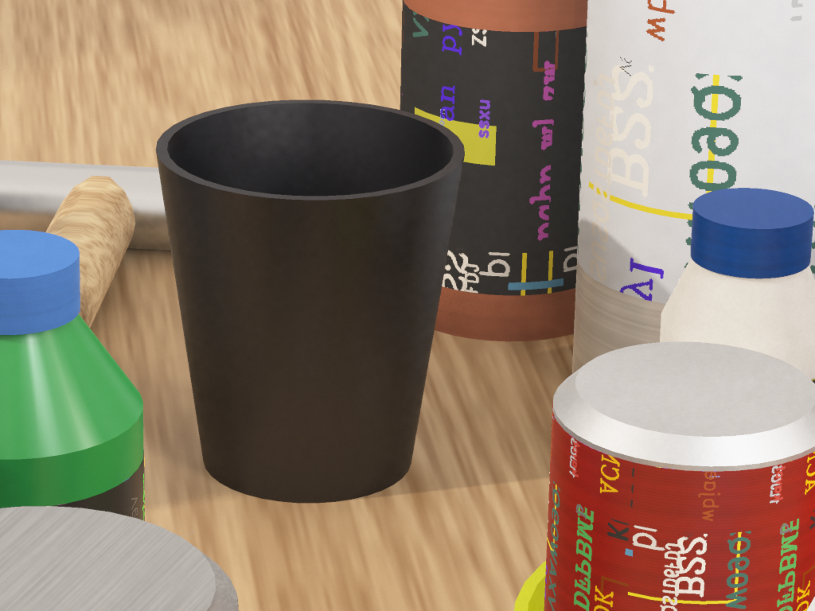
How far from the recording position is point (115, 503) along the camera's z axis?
2.294 ft

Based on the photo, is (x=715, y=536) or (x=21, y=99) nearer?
(x=715, y=536)

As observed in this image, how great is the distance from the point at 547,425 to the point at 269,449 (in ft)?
0.32

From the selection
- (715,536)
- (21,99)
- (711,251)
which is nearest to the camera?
(715,536)

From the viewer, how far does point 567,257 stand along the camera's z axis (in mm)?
961

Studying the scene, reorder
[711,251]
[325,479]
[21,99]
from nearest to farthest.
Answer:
1. [711,251]
2. [325,479]
3. [21,99]

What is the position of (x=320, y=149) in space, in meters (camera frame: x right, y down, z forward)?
(-0.024, -0.044, 0.888)

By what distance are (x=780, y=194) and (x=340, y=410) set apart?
13.1 cm

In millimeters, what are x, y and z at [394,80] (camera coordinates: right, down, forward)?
(-5, -85, 1204)

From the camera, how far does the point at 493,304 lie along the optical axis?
3.156ft

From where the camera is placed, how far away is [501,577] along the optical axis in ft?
2.68

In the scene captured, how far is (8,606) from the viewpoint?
558 millimetres

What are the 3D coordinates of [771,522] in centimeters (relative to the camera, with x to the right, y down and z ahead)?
(6.6, 3.9, 57.9)

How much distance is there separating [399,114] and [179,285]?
0.08 meters

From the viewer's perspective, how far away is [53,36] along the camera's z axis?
1248 millimetres

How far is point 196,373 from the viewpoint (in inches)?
33.78

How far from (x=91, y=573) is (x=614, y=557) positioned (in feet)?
0.31

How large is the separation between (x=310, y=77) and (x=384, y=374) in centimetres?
37.6

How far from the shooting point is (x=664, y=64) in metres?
0.86

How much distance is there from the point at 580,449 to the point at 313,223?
0.799ft

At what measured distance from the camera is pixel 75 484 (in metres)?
0.69

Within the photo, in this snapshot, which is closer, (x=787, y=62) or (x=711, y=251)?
(x=711, y=251)

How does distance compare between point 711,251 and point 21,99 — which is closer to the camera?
point 711,251
